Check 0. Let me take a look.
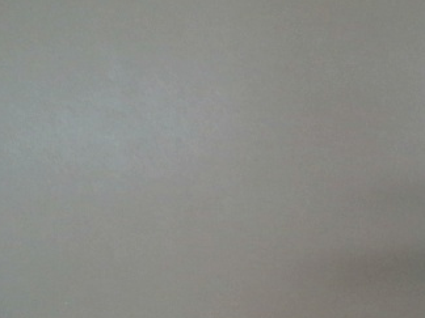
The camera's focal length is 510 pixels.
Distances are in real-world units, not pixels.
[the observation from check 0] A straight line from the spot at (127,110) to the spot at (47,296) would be 247 mm long.
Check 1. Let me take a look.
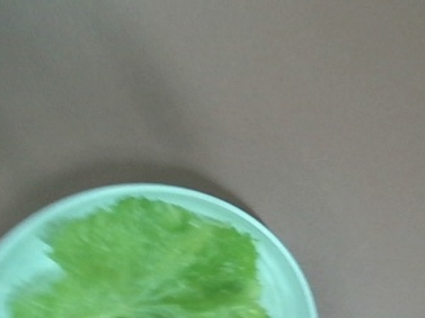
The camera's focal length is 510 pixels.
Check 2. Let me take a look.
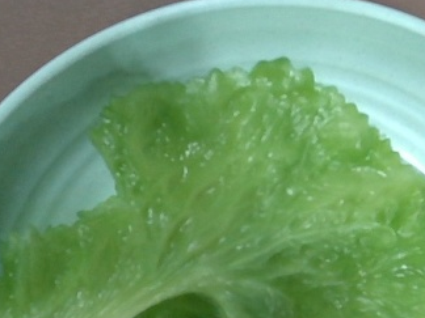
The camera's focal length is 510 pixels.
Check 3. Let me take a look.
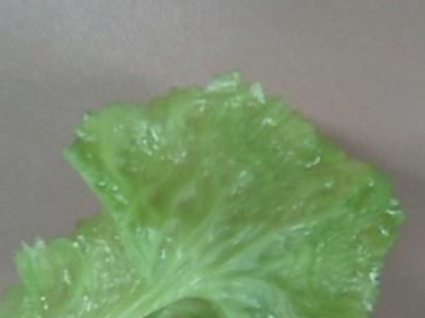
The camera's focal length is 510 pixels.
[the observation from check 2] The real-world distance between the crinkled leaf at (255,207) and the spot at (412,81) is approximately 55 mm.
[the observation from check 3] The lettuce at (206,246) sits 139 mm from the camera.
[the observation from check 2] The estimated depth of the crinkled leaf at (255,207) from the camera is 133 mm.
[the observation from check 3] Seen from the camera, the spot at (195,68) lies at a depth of 250 mm.
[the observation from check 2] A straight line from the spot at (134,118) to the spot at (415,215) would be 79 mm long.
